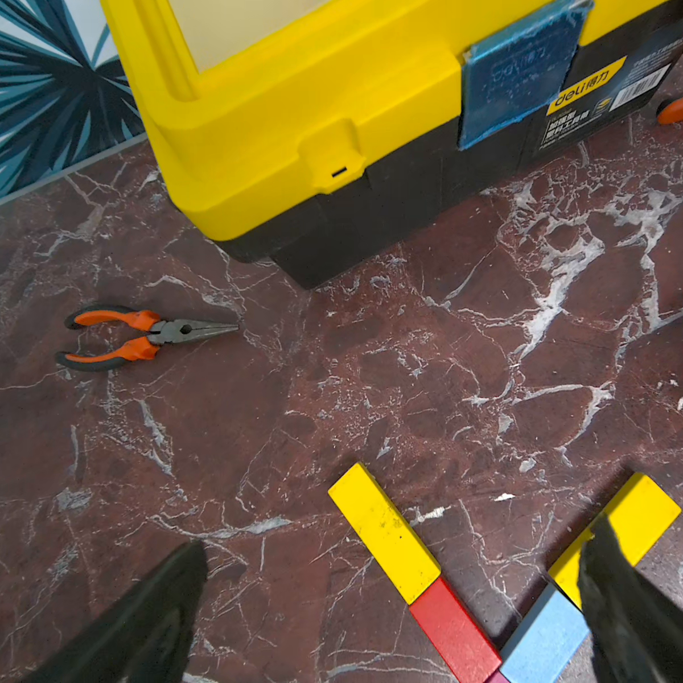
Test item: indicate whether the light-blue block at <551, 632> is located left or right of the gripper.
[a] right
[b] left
a
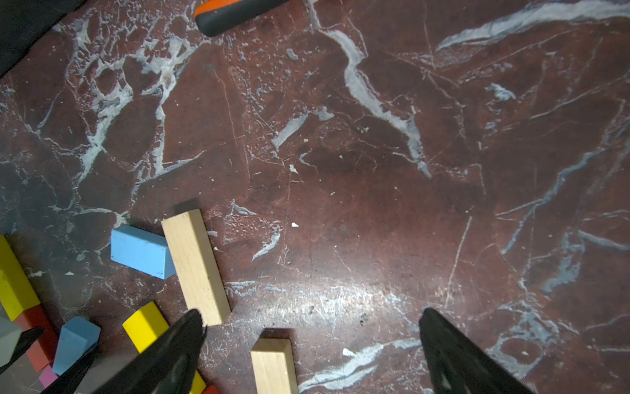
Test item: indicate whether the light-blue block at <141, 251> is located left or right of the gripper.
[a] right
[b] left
b
